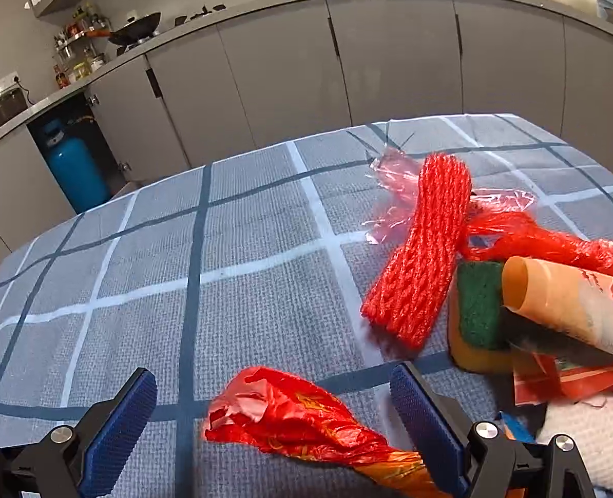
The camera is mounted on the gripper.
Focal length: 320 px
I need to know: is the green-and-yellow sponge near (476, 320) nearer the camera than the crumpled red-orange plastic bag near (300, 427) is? No
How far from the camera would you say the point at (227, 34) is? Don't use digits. Thirty-nine inches
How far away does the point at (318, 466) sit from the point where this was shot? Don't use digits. Five inches
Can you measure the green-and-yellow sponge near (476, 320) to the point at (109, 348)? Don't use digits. Nine inches
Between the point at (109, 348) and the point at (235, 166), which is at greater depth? The point at (235, 166)
